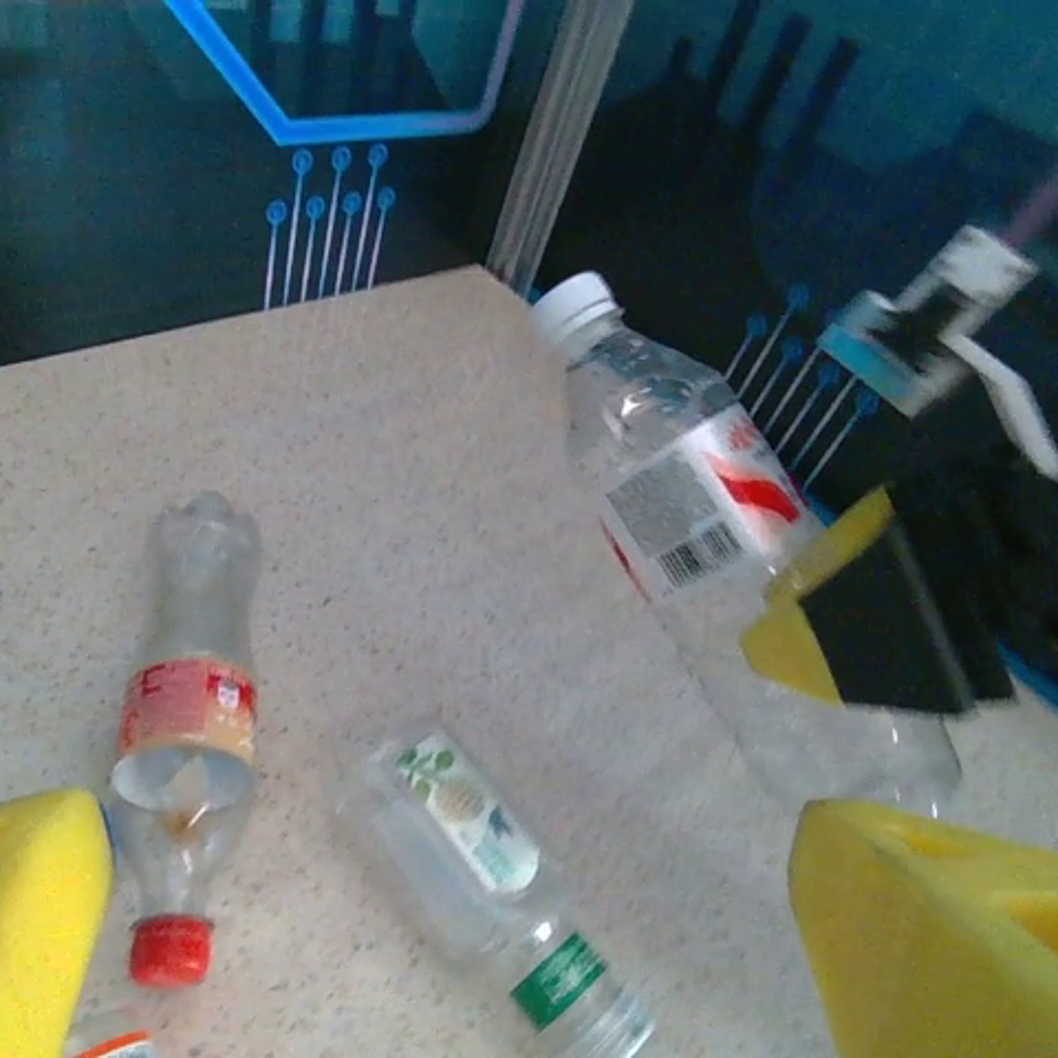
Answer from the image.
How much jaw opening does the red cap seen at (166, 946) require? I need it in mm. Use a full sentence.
The real width of the red cap seen at (166, 946) is roughly 29 mm.

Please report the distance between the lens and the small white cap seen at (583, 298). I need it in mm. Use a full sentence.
The small white cap seen at (583, 298) is at a depth of 319 mm.

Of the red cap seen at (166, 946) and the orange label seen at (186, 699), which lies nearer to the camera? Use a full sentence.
Of the red cap seen at (166, 946) and the orange label seen at (186, 699), the camera is closer to the red cap.

